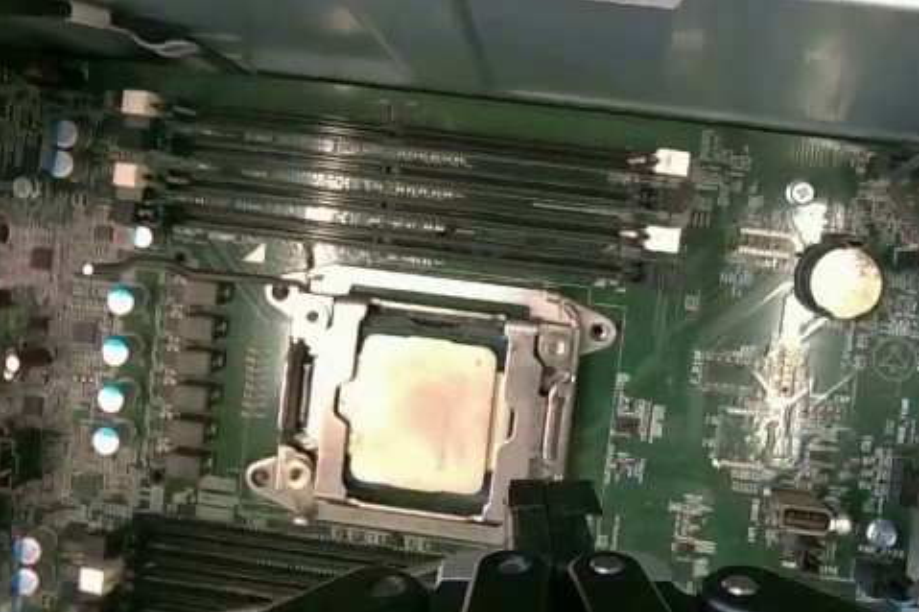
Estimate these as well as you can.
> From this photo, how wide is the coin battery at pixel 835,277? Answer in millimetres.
24mm
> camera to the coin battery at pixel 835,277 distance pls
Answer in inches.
8.4in
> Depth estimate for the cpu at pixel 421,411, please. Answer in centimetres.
21.8cm
